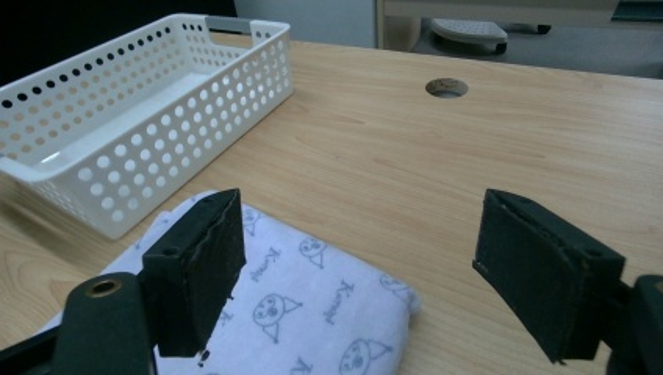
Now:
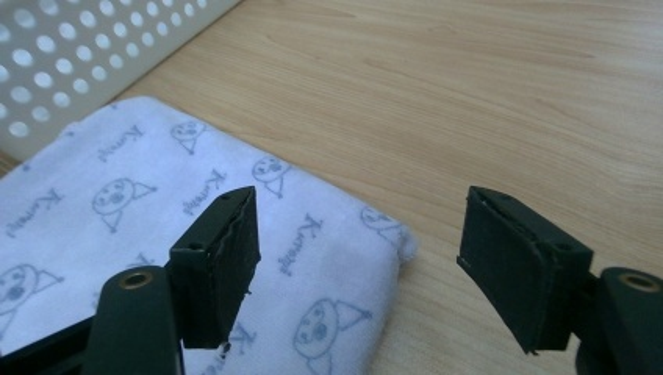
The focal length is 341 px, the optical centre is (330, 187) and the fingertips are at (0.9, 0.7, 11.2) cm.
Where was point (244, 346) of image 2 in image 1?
[305, 374]
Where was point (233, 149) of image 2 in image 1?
[284, 232]
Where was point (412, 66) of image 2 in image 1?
[410, 163]
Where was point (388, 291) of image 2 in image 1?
[403, 333]
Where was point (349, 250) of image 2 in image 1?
[374, 305]
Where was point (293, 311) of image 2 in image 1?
[337, 349]
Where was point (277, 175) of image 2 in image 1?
[318, 251]
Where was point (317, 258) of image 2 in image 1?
[352, 311]
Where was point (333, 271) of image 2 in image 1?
[364, 319]
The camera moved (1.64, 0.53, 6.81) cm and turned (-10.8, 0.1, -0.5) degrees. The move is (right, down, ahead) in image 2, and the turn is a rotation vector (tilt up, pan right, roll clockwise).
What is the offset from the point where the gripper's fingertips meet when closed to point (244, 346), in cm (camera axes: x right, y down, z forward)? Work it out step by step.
In image 1: (305, 374)
Lens distortion: small
With the camera's turn undone = (305, 374) rotated by (10.8, -0.1, 0.5) degrees = (305, 297)
Shift in x = 305 - 244 = 61 px
Pixels from centre = 305 - 330 = -25 px
Depth = (focal length · move right - pixels from centre · move ahead) / shift = (341 · 1.64 - (-25) · 6.81) / 61 = (559.24 - (-170.25)) / 61 = 729.49 / 61 = 12.0 cm
Right of the camera = (x - centre x) · depth / focal length = (244 - 330) · 12.0 / 341 = -3.0 cm
Down from the camera = (y - centre y) · depth / focal length = (346 - 187) · 12.0 / 341 = 5.6 cm
From the fingertips = (right, down, depth) - fingertips = (-3.0, 5.6, 12.0) - (0.9, 0.7, 11.2) = (-3.9, 4.9, 0.8) cm
If I closed now, would that point be between the fingertips? no
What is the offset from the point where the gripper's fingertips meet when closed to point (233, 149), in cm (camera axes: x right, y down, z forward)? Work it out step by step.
In image 1: (284, 232)
Lens distortion: small
With the camera's turn undone = (284, 232) rotated by (10.8, -0.1, 0.5) degrees = (284, 167)
Shift in x = 284 - 233 = 51 px
Pixels from centre = 284 - 330 = -46 px
Depth = (focal length · move right - pixels from centre · move ahead) / shift = (341 · 1.64 - (-46) · 6.81) / 51 = (559.24 - (-313.26)) / 51 = 872.5 / 51 = 17.1 cm
Right of the camera = (x - centre x) · depth / focal length = (233 - 330) · 17.1 / 341 = -4.9 cm
Down from the camera = (y - centre y) · depth / focal length = (149 - 187) · 17.1 / 341 = -1.9 cm
From the fingertips = (right, down, depth) - fingertips = (-4.9, -1.9, 17.1) - (0.9, 0.7, 11.2) = (-5.8, -2.6, 5.9) cm
If I closed now, would that point be between the fingertips? no
